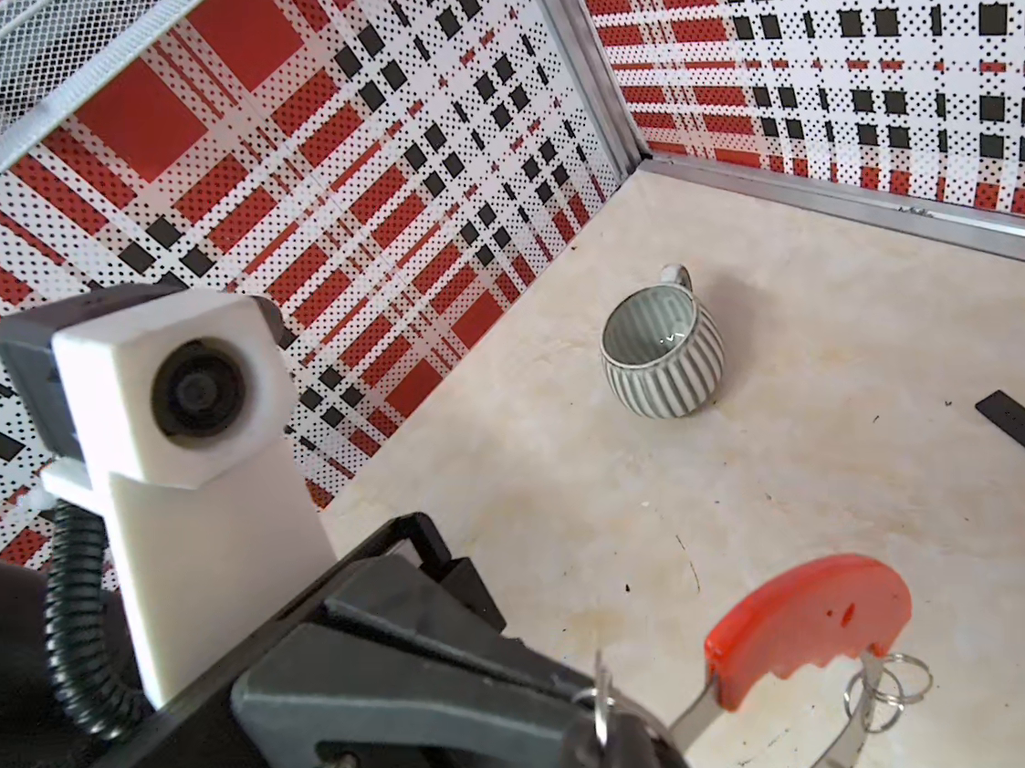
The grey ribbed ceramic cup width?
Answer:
Approx. 9.4 cm.
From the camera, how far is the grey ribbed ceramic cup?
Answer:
Approx. 52.2 cm.
